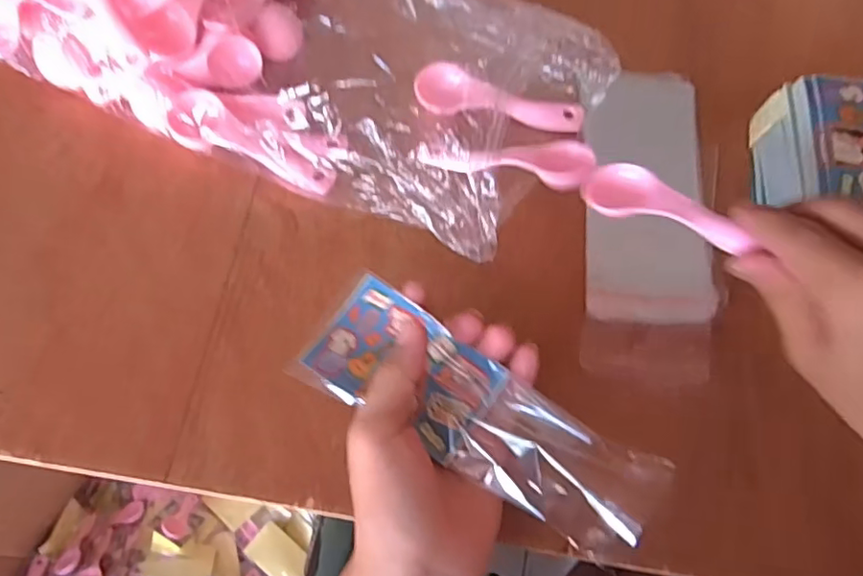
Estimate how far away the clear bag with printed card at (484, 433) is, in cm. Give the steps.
Edges: (329, 320), (646, 522)
True size across the line of sight ~ 18.4 cm
Apparent size = sqrt((646 - 329)**2 + (522 - 320)**2) = 376 px
Focal length ~ 590 px
Distance from the camera = focal length * true size / apparent size = 590 * 18.4 / 376 = 28.9 cm
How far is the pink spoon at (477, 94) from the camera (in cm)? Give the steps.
Edges: (413, 82), (583, 123)
True size across the line of sight ~ 11.5 cm
Apparent size = sqrt((583 - 413)**2 + (123 - 82)**2) = 175 px
Distance from the camera = focal length * true size / apparent size = 590 * 11.5 / 175 = 38.8 cm
